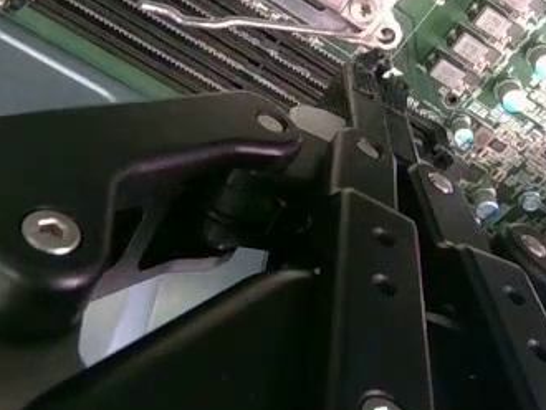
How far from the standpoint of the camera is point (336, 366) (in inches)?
2.78

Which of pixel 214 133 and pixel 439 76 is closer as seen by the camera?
pixel 214 133

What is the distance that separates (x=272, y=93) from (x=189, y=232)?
0.110m

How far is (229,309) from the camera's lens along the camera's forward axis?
0.082 meters

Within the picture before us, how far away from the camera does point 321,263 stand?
9.2cm

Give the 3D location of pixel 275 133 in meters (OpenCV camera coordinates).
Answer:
(0.000, -0.013, 0.113)

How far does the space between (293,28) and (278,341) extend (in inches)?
5.41

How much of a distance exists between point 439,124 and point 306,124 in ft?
0.328

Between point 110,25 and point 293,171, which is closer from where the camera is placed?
point 293,171

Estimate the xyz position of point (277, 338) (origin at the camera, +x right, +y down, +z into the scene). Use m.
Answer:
(0.001, 0.016, 0.082)

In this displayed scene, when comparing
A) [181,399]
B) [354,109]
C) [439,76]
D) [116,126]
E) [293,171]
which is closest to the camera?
[181,399]

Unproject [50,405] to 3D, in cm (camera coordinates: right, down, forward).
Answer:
(-2.0, 1.8, 6.3)

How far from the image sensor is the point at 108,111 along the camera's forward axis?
0.097 metres

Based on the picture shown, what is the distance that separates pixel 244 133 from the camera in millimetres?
108

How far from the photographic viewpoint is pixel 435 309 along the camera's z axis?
10.4 centimetres

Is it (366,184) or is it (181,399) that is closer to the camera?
(181,399)

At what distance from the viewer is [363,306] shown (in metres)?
0.080

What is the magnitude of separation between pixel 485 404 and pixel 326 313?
0.024 metres

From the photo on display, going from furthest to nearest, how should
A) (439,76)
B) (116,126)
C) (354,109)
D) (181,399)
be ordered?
(439,76), (354,109), (116,126), (181,399)

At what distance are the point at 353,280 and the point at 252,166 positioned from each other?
3.3 centimetres

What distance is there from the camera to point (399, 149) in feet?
0.443

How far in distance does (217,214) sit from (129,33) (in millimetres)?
115

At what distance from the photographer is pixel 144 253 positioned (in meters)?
0.106
